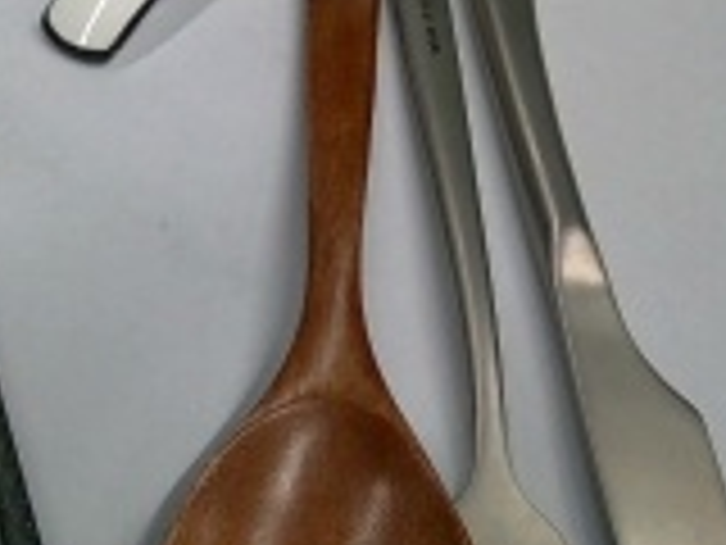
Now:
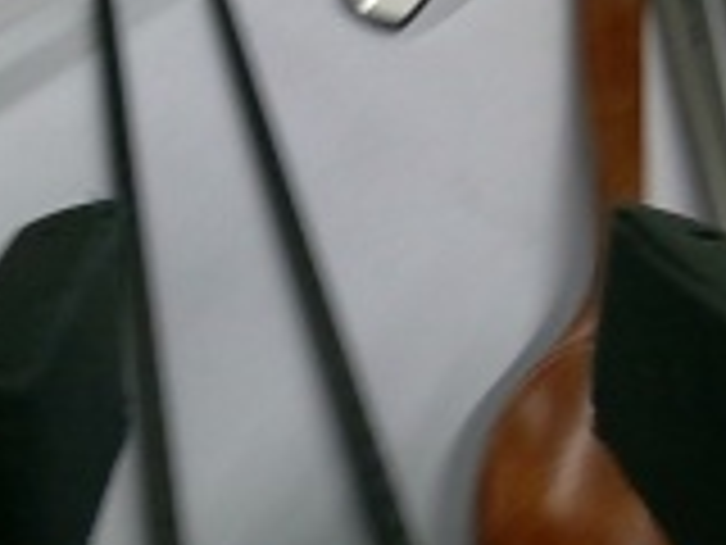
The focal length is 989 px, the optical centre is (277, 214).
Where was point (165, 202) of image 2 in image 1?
out of view
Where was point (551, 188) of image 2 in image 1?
[270, 225]
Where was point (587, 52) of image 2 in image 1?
[311, 70]
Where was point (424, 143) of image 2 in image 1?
[127, 186]
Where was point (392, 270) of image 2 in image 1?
[80, 338]
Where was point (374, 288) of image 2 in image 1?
[57, 362]
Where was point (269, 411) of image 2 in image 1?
out of view
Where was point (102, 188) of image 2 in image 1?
out of view
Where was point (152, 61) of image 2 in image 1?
out of view
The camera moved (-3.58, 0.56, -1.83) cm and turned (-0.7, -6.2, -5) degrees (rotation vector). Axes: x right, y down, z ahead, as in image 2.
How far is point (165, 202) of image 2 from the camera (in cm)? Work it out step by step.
In image 1: out of view, so can't triangulate
Depth by eye ≈ 17.8 cm
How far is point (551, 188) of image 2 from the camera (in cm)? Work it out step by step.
In image 1: (270, 225)
Lens distortion: small
Without the rotation = (270, 225) rotated by (0.7, 6.2, 5) degrees = (377, 217)
Disparity in x = 377 - 551 = -174 px
Pixels from centre = 377 - 277 = 100 px
Depth = (focal length · move right - pixels from centre · move ahead) / disparity = (989 · (-3.58) - 100 · (-1.83)) / (-174) = (-3540.62 - (-183)) / (-174) = -3357.62 / (-174) = 19.3 cm
